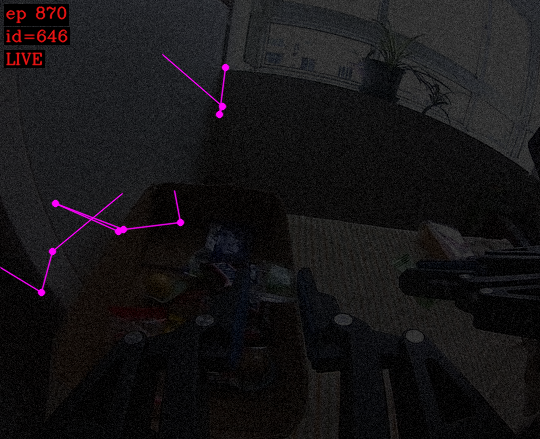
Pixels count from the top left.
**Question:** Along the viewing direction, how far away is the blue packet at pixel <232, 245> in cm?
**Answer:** 26.5 cm.

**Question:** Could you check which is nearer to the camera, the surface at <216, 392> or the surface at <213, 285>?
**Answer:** The surface at <216, 392>, by the look of it.

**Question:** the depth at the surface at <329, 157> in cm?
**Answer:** Maybe 73.0 cm.

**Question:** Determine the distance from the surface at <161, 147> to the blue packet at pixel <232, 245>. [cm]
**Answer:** I get 22.5 cm.

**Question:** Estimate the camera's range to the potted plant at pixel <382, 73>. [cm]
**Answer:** Somewhere near 56.3 cm.

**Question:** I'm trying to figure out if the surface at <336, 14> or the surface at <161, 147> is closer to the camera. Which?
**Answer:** The surface at <161, 147>, by the look of it.

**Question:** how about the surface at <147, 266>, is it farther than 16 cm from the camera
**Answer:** yes

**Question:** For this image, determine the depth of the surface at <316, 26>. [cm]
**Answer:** Around 101.5 cm.

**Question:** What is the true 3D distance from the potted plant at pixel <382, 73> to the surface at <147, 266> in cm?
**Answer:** The distance is about 76.3 cm.

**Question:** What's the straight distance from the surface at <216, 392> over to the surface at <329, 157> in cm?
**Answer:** Around 71.1 cm.

